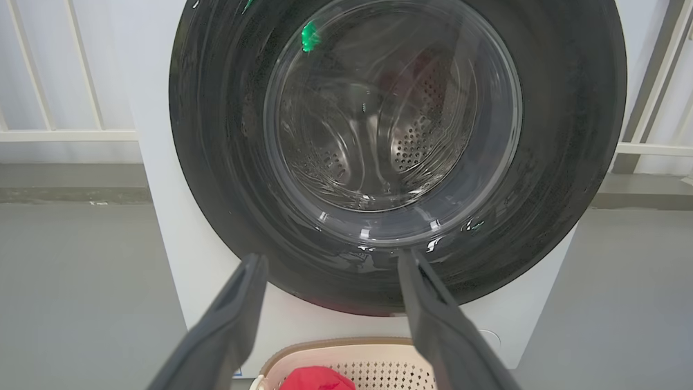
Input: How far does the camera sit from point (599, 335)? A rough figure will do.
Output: Roughly 28 inches.
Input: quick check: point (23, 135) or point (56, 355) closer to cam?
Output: It looks like point (56, 355) is nearer.
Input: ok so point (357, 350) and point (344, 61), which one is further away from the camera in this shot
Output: Point (357, 350) is more distant.
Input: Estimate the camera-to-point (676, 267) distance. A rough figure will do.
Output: 36 inches.
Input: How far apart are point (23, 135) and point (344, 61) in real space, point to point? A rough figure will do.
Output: Looks like 50 inches.
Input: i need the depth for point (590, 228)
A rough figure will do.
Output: That's 42 inches.
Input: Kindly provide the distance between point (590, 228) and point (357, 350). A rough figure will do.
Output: Just about 37 inches.
